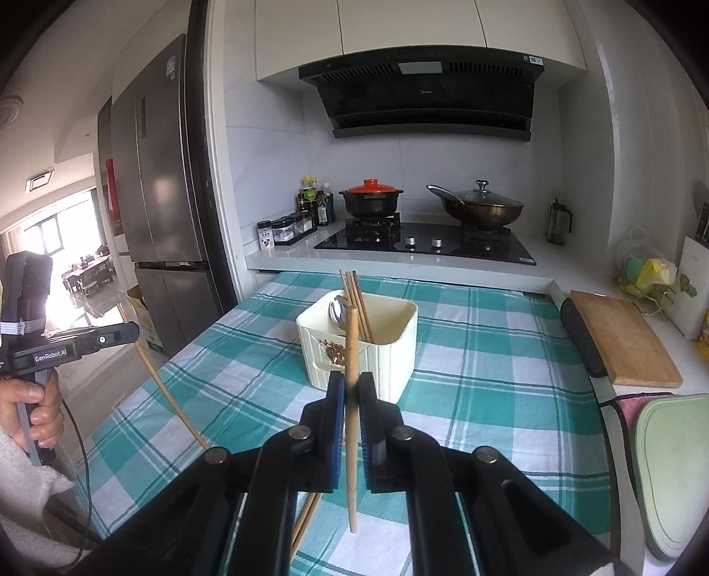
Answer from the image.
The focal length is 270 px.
**Kindly provide the distance between pixel <403, 141> and the fridge near <164, 186>. (in m) A rough figure will do.**
1.08 m

**Point to the red-lidded pot, then give the depth in m.**
<372, 197>, 0.93 m

**Distance of the gas hob from the lens? (in m) A rough figure will do.**
0.91 m

**Locate a wok and estimate the distance from the camera (m).**
<481, 206>, 0.75 m

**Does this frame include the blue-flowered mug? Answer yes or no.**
no

